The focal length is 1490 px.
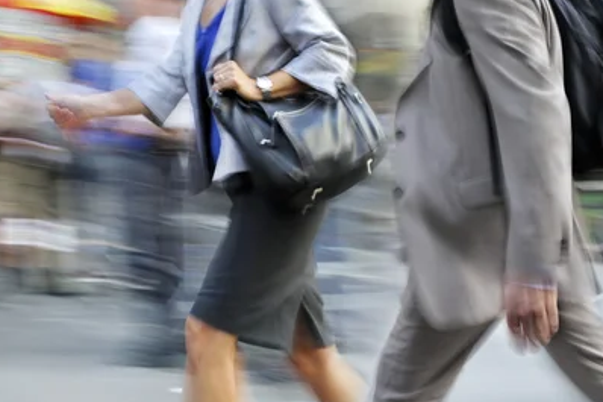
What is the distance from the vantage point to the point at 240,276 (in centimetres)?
369

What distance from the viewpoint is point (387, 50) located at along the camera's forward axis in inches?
421

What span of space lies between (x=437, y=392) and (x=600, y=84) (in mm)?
742

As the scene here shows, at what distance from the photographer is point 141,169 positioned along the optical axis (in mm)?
6563

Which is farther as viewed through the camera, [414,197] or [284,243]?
[284,243]

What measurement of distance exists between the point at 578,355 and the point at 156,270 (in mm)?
3693

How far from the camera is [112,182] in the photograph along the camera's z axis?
690 centimetres

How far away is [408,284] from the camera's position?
319 cm

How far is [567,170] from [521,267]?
210 millimetres

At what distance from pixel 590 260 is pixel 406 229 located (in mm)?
425

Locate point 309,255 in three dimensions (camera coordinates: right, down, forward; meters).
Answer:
(0.02, 0.14, 3.85)

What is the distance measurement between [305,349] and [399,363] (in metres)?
0.72

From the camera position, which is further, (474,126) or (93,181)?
(93,181)

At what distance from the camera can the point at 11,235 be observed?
28.1 feet

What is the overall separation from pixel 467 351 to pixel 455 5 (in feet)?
2.50

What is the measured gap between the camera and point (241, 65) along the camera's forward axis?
3.74 metres

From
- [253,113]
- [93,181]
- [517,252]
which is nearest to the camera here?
[517,252]

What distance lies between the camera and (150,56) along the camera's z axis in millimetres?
6575

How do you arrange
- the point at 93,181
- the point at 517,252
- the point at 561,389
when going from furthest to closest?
the point at 93,181 → the point at 561,389 → the point at 517,252

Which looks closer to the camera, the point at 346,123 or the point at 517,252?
the point at 517,252

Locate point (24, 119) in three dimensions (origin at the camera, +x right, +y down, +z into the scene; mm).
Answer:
(-1580, -467, 8503)

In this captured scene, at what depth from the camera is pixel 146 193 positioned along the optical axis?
21.5ft

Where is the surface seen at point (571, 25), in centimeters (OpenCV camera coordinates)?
(55, -35, 301)
